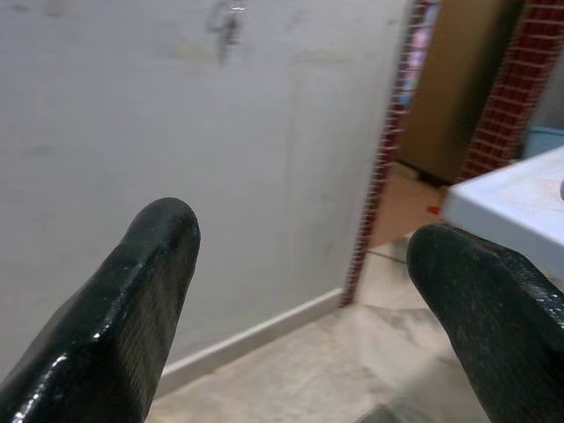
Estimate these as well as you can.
From this vantage point, how far off is point 239,340? 1.016 m
how about point 230,388, is it farther than 0.5 m from the camera
Write 1 for yes and 0 for no. 1
I'm wondering how far point 434,239 is from point 249,386. 1.012 m
